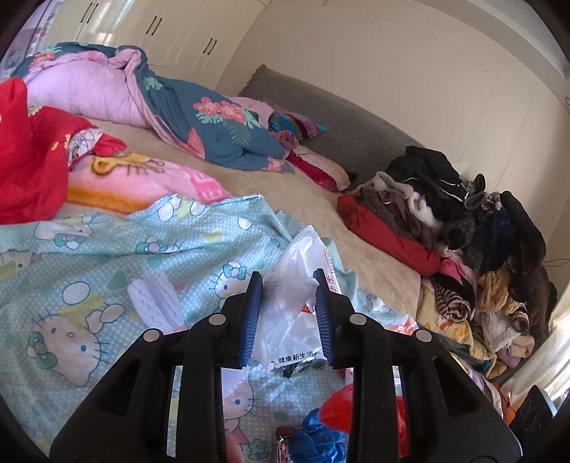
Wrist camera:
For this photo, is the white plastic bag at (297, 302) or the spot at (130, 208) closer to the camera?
the white plastic bag at (297, 302)
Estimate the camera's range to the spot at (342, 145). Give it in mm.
1492mm
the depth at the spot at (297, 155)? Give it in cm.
138.0cm
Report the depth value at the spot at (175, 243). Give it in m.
0.288m
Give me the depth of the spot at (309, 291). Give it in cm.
10.6cm
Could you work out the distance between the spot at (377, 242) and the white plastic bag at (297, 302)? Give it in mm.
780mm
